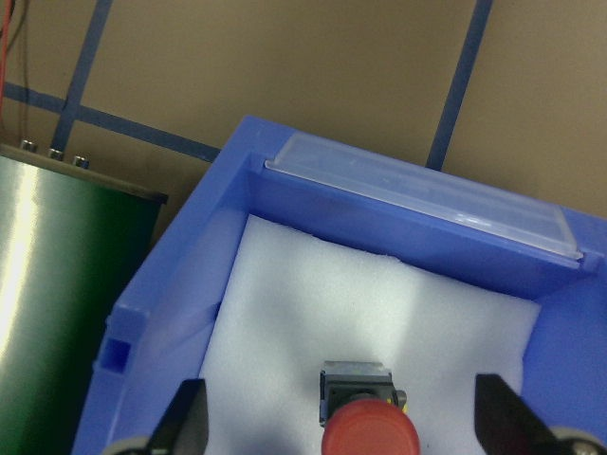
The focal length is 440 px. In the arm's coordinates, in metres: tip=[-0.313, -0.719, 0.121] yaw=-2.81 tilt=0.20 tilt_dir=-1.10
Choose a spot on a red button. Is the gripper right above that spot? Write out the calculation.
Red button: at (365, 427)
Going straight down, the gripper lands at: (332, 348)
Error right in the image: about 0.011 m
Error up in the image: about -0.018 m
Image right, in the arm's axes = (cos(yaw), sin(yaw)) = (cos(-2.81), sin(-2.81)) = (-0.946, -0.326)
Image up, in the arm's axes = (-sin(yaw), cos(yaw)) = (0.326, -0.946)
Move = error right * image right + error up * image up = 0.011 * (-0.946, -0.326) + (-0.018) * (0.326, -0.946) = (-0.016, 0.013) m
New position = tip + move = (-0.313, -0.719) + (-0.016, 0.013) = (-0.329, -0.706) m
Distance to move = sqrt((-0.016)^2 + 0.013^2) = 0.021 m
Lined up (within 0.02 m)? 0.021 >= 0.02, so no
